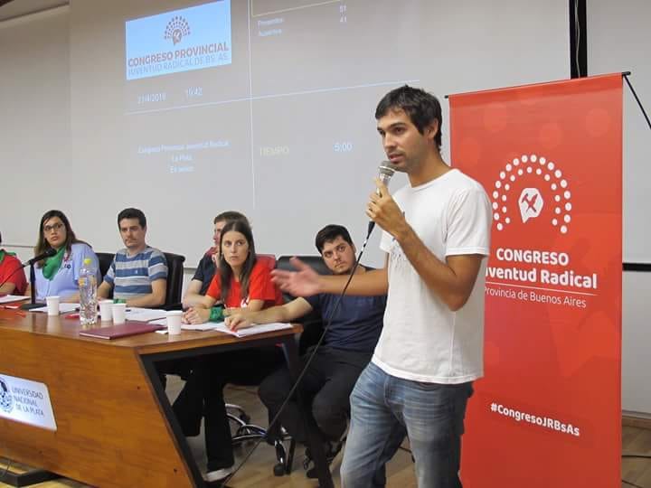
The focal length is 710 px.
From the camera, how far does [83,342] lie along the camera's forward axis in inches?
103

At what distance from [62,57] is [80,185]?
1.25 metres

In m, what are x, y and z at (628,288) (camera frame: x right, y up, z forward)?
(1.49, -0.22, 3.48)

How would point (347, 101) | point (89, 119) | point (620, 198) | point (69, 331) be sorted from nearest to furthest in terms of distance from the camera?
point (620, 198) → point (69, 331) → point (347, 101) → point (89, 119)

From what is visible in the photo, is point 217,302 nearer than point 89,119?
Yes

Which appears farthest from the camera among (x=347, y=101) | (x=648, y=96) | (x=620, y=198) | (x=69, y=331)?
(x=347, y=101)

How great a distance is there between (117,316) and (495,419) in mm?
1562

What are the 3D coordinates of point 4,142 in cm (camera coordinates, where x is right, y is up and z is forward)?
(-302, 96, 666)

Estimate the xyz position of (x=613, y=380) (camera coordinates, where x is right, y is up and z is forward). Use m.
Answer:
(0.92, -0.44, 2.27)

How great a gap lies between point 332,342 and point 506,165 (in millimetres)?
1122

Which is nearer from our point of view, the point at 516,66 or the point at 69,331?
the point at 69,331

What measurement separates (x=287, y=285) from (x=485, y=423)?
3.91 ft

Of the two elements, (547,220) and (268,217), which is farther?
(268,217)

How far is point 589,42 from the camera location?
3486 mm

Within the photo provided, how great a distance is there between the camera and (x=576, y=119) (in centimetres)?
234

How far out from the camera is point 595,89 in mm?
2287

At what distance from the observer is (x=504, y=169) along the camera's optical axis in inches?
99.9

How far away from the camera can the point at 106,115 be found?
546cm

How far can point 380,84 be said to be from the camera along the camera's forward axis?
159 inches

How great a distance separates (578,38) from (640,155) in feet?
2.11

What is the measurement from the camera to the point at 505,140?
2.54 meters

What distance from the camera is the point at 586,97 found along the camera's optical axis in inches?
91.0

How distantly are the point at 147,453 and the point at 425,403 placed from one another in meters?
1.33
